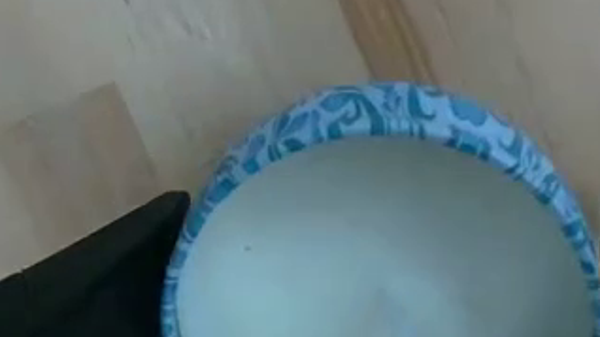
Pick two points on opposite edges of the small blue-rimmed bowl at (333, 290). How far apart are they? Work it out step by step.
True size ≈ 5.6 cm
Opposite edges: (168, 272), (597, 272)
Apparent size = 597 - 168 = 429 px
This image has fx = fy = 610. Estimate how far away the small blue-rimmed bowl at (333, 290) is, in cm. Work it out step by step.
Distance = focal length × true size / apparent size = 610 × 5.6 / 429 = 8.0 cm
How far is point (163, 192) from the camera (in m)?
0.114
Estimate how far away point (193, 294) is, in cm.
8.3
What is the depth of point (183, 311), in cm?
8.3
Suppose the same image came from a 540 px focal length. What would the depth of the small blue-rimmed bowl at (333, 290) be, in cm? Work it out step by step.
Distance = focal length × true size / apparent size = 540 × 5.6 / 429 = 7.0 cm
